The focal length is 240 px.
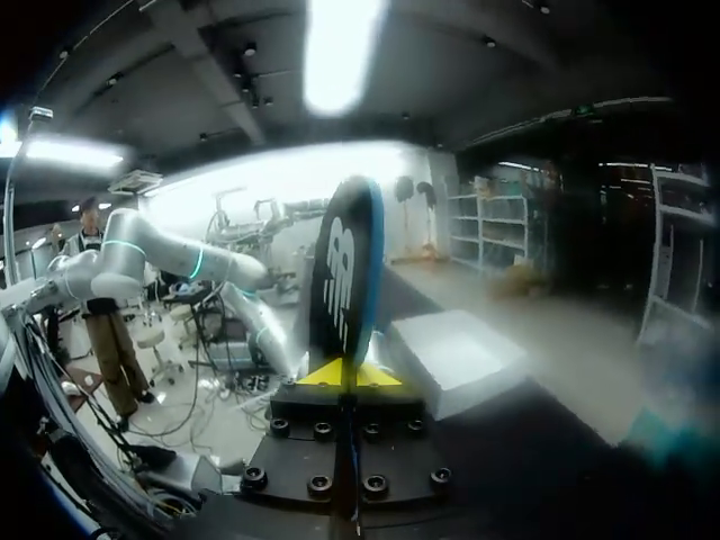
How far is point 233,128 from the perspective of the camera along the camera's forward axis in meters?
3.698

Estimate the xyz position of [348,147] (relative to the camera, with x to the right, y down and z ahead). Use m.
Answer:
(-0.090, -2.503, 4.312)

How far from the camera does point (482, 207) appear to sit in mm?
3631

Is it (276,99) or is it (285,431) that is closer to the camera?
(285,431)

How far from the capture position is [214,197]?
1.891 meters

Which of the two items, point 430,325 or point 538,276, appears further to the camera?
point 538,276

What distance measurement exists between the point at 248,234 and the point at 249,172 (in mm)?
3130

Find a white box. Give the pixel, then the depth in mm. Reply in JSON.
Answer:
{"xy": [450, 354], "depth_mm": 557}

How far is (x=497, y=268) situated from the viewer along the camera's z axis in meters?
2.863

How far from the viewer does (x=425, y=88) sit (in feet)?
9.378

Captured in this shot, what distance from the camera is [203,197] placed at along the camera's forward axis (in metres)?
3.962

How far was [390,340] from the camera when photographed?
79.1 centimetres

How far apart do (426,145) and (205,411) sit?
5.723m

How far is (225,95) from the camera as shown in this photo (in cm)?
210.4

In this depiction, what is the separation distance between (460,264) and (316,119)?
4.351 metres

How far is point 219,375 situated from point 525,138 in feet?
17.475

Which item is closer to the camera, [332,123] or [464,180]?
[332,123]

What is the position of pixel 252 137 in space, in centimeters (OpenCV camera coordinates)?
(-190.4, -256.8, 371.3)

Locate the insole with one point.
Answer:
[347, 271]
